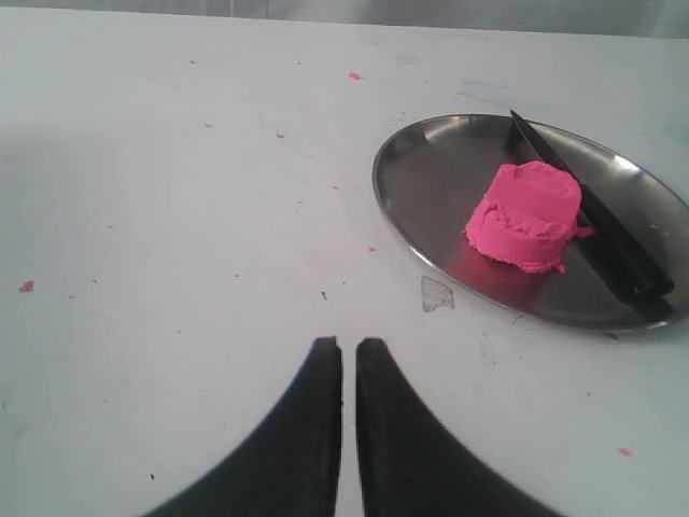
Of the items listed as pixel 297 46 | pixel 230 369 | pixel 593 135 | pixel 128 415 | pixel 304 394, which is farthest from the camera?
pixel 297 46

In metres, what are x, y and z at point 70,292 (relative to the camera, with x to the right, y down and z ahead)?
(-0.153, 0.033, 0.299)

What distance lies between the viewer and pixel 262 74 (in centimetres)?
56.6

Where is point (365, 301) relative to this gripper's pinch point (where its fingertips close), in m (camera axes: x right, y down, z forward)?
(0.012, 0.009, 0.206)

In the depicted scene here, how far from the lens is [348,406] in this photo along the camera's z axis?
10.6 cm

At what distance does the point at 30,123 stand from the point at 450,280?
13.84 inches

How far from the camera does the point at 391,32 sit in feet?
2.40

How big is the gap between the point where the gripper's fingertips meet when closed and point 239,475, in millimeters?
54

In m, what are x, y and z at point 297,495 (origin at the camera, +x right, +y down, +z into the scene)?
(-0.005, 0.030, 0.062)

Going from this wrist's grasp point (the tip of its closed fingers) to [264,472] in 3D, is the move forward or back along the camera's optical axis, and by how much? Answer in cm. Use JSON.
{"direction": "back", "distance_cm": 5.2}

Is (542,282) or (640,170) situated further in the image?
(640,170)

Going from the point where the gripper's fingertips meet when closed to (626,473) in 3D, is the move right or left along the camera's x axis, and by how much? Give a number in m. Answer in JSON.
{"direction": "right", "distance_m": 0.135}

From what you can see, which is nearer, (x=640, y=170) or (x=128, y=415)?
(x=128, y=415)

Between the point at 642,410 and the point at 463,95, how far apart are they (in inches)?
15.01

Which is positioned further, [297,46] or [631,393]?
[297,46]

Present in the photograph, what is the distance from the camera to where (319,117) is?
505mm

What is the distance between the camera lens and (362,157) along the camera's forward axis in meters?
0.46

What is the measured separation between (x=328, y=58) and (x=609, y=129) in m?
0.32

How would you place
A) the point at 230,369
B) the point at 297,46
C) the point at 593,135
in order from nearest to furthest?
the point at 230,369, the point at 593,135, the point at 297,46

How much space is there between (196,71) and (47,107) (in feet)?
0.49

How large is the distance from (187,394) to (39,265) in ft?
0.42

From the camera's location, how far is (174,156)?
41.9cm

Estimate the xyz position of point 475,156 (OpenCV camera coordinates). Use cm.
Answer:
(11.3, -6.7, 45.9)

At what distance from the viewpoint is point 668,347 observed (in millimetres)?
329

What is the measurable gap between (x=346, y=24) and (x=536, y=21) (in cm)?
29.5

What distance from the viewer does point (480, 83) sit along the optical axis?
608 mm

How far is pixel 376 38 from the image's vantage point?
0.71m
